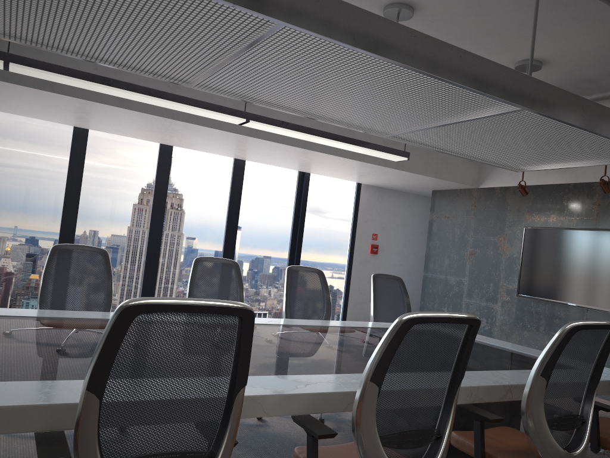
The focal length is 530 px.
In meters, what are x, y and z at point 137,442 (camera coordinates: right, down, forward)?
(-0.49, 0.62, 1.55)

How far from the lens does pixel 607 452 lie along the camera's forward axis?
10.0ft

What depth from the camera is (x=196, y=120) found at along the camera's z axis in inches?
230

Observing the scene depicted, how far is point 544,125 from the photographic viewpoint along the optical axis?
11.4 ft

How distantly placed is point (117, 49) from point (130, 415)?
2172 mm

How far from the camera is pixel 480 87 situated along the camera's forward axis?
2902 mm

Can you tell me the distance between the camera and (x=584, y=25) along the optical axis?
13.9 ft

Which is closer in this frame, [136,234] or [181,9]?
[181,9]

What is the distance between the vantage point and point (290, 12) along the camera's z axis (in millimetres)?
2310

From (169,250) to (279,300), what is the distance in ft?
6.55

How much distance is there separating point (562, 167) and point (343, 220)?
4.74 m

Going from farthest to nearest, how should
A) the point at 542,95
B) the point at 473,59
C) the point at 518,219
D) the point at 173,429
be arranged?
the point at 518,219
the point at 542,95
the point at 473,59
the point at 173,429

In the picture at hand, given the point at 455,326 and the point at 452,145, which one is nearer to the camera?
the point at 455,326

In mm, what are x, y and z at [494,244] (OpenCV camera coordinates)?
(2745, 229, 7668)

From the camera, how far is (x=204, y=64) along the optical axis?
3.04 meters

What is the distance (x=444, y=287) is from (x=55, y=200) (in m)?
5.84

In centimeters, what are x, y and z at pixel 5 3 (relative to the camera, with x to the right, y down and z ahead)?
(-142, -106, 249)

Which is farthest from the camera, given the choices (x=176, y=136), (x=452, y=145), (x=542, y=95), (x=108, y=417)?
(x=176, y=136)

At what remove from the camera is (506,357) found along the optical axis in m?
3.61

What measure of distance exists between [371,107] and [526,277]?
450cm

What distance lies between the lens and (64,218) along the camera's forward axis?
275 inches

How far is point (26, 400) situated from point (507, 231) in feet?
22.8
